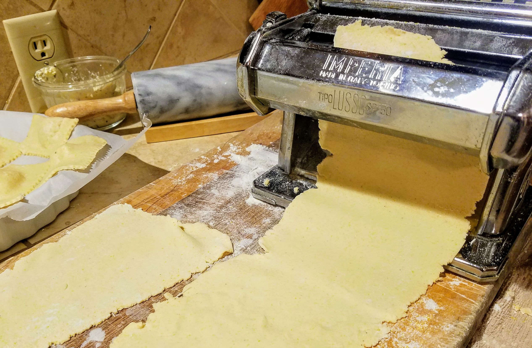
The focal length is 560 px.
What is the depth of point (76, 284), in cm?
51.2
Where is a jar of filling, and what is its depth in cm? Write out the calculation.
Position in the image: (83, 85)
Edge pixels: (35, 74), (122, 94)
Apparent size = sqrt((122 - 35)^2 + (94 - 74)^2) = 89 px
Physical size: about 11.9 cm
Depth = focal length * physical size / apparent size = 560 * 11.9 / 89 = 74.9 cm
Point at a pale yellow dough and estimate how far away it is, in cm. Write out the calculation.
Position in the image: (388, 41)
Edge pixels: (336, 33), (445, 52)
Apparent size = sqrt((445 - 336)^2 + (52 - 33)^2) = 111 px
Physical size: about 10.2 cm
Depth = focal length * physical size / apparent size = 560 * 10.2 / 111 = 51.5 cm
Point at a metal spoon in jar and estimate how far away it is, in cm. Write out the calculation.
Position in the image: (132, 51)
Edge pixels: (113, 73), (151, 25)
Apparent size = sqrt((151 - 113)^2 + (73 - 25)^2) = 61 px
Physical size: about 8.2 cm
Depth = focal length * physical size / apparent size = 560 * 8.2 / 61 = 75.3 cm
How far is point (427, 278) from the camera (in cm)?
51.0
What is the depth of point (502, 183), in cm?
50.2
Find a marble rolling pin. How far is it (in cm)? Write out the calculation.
Position in the image: (169, 94)
Edge pixels: (45, 113), (234, 85)
Apparent size = sqrt((234 - 45)^2 + (113 - 85)^2) = 191 px
Physical size: about 24.9 cm
Depth = focal length * physical size / apparent size = 560 * 24.9 / 191 = 73.0 cm
